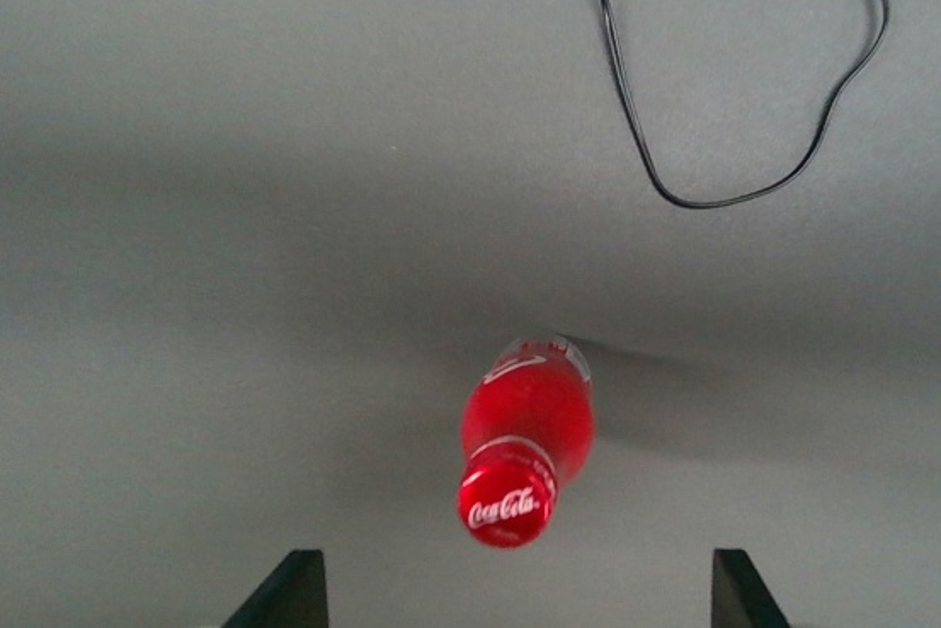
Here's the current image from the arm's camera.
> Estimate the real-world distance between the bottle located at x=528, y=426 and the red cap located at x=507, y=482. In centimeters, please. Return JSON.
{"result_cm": 3.6}
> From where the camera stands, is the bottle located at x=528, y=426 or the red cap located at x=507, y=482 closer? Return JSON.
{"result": "red cap"}
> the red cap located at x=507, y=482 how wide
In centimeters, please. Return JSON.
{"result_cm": 2.6}
